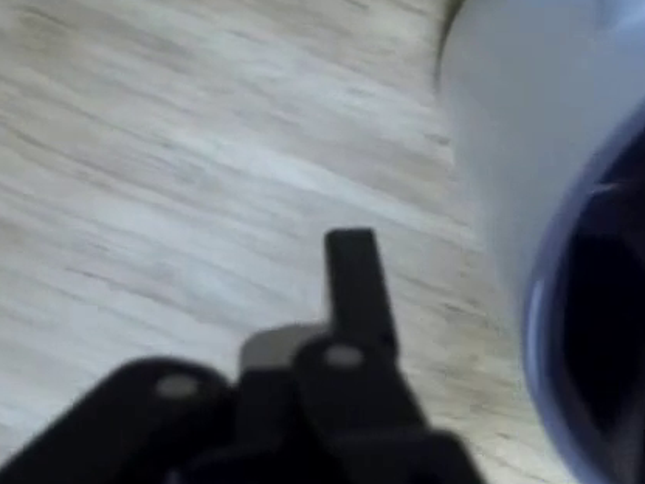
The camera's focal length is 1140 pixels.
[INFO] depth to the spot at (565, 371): 16 cm
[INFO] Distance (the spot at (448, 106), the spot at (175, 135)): 7 cm
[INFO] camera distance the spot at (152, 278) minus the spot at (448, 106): 4 cm
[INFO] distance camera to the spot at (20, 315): 29 cm
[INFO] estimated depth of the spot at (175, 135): 28 cm
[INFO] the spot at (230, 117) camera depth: 28 cm
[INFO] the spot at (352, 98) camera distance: 28 cm
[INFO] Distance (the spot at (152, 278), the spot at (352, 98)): 7 cm
